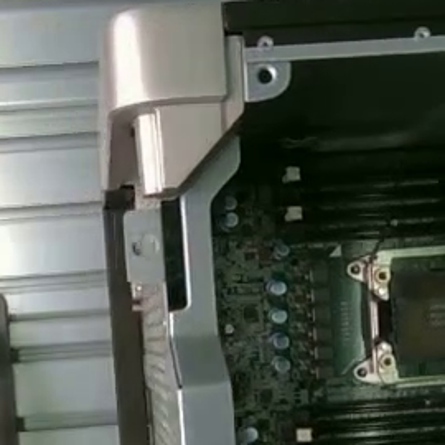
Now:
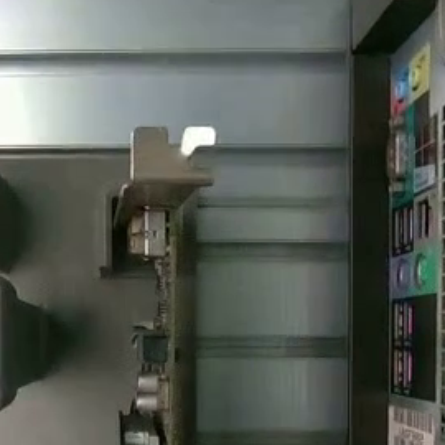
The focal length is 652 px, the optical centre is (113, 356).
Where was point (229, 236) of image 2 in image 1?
[34, 342]
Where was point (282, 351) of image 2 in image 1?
[79, 423]
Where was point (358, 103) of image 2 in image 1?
[110, 245]
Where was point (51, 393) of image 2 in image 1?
out of view
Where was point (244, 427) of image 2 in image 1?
out of view
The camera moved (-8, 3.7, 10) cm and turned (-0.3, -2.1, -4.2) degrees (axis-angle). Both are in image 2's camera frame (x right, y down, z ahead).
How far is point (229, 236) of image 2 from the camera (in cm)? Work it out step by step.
In image 1: (34, 342)
Lens distortion: small
Without the rotation = (34, 342) rotated by (0.3, 2.1, 4.2) degrees = (59, 334)
Disparity in x = 59 − 229 = -170 px
Pixels from centre = 59 − 113 = -54 px
Depth = (focal length × move right − pixels from centre × move ahead) / disparity = (652 × (-8) − (-54) × 10) / (-170) = (-5216 − (-540)) / (-170) = -4676 / (-170) = 27.5 cm
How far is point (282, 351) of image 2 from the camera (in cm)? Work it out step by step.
In image 1: (79, 423)
Lens distortion: small
Without the rotation = (79, 423) rotated by (0.3, 2.1, 4.2) degrees = (98, 418)
Disparity in x = 98 − 282 = -184 px
Pixels from centre = 98 − 113 = -15 px
Depth = (focal length × move right − pixels from centre × move ahead) / disparity = (652 × (-8) − (-15) × 10) / (-184) = (-5216 − (-150)) / (-184) = -5066 / (-184) = 27.5 cm
